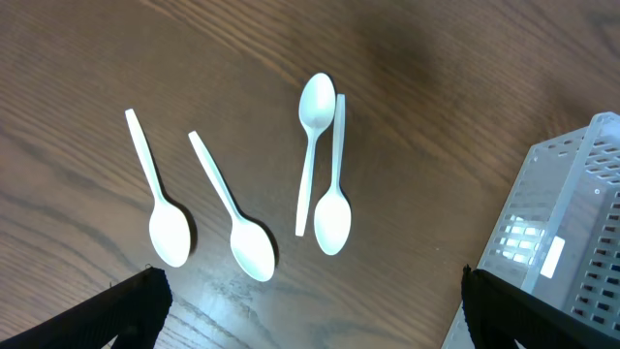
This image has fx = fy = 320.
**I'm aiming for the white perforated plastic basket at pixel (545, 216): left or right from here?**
right

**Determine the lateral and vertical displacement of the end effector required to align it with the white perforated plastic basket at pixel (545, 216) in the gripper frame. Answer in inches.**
8.0 in to the right, 3.1 in down

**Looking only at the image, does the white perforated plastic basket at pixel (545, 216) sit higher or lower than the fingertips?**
higher

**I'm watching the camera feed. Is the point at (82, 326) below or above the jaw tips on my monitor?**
below

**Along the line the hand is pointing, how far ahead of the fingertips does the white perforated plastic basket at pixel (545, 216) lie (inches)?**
6.1 in

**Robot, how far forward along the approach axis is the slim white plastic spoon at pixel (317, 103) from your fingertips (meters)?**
0.256 m

